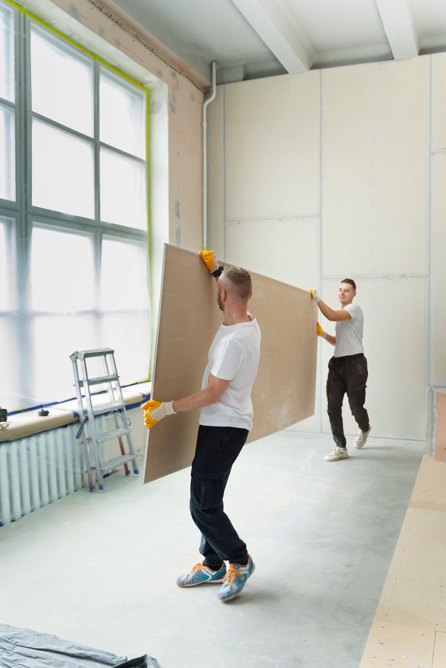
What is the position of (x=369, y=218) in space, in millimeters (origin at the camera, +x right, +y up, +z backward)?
(1454, 1154, -5164)

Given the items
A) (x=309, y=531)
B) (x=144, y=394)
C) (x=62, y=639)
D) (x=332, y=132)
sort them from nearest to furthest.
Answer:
(x=62, y=639) → (x=309, y=531) → (x=144, y=394) → (x=332, y=132)

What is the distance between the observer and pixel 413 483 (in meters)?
3.74

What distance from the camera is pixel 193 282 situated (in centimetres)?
231

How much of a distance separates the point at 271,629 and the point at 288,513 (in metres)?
1.22

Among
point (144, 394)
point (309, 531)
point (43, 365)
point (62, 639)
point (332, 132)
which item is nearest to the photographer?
point (62, 639)

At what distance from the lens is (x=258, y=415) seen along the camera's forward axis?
10.2 feet

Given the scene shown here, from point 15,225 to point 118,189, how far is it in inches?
53.3

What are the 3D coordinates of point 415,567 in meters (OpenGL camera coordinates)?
(0.93, -1.13, -2.50)

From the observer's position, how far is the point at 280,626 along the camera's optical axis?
2.06 m

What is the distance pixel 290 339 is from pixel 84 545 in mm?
1806

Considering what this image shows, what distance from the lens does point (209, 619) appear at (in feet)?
6.94

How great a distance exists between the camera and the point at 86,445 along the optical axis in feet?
12.0

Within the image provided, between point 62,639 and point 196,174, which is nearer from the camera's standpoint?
point 62,639

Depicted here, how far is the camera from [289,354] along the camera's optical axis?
3.59 meters

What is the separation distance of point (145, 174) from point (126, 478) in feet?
9.22

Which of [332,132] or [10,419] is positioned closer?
[10,419]

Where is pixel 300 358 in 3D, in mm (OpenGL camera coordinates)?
(572, -185, -3848)

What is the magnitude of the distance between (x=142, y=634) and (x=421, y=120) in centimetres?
485

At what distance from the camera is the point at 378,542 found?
280cm

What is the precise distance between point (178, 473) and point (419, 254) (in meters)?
3.06

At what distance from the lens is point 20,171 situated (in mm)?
3371

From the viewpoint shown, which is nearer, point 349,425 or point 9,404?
point 9,404
